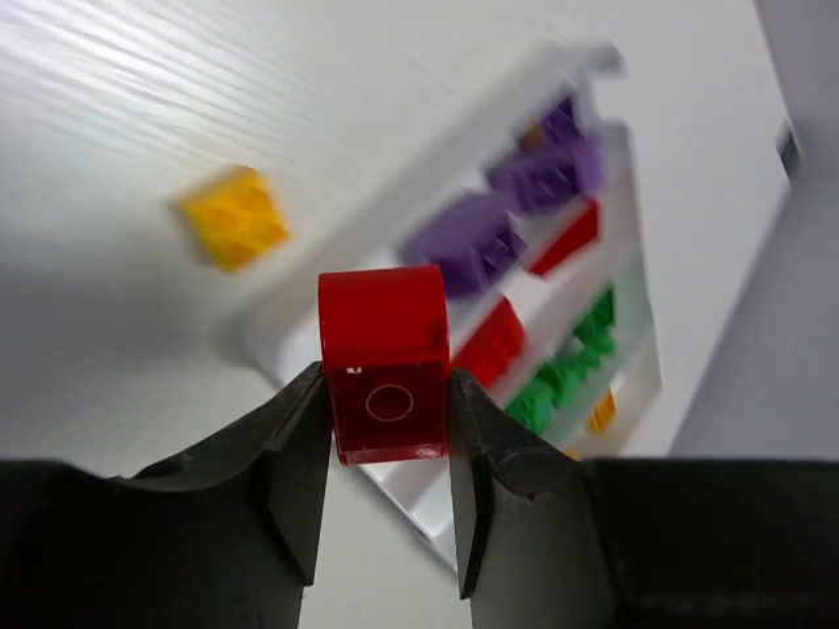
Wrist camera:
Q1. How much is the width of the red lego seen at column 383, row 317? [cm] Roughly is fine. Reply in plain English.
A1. In reality, the red lego seen at column 383, row 317 is 3 cm wide.

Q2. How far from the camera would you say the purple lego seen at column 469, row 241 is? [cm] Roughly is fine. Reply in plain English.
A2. Seen from the camera, the purple lego seen at column 469, row 241 lies at a depth of 25 cm.

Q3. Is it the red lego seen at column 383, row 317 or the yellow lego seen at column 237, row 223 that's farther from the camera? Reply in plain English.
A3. Seen from the camera, of the red lego seen at column 383, row 317 and the yellow lego seen at column 237, row 223 the further one is the yellow lego.

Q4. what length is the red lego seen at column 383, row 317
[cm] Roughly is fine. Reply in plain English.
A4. The actual length of the red lego seen at column 383, row 317 is close to 6 cm.

